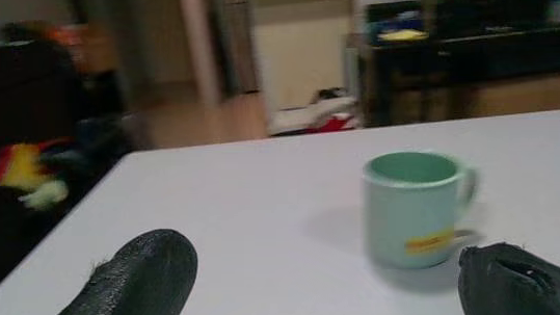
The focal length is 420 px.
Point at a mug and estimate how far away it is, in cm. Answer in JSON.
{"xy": [412, 208], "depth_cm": 31.8}
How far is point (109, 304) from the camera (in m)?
0.066
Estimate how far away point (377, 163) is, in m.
0.372
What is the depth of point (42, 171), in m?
1.230
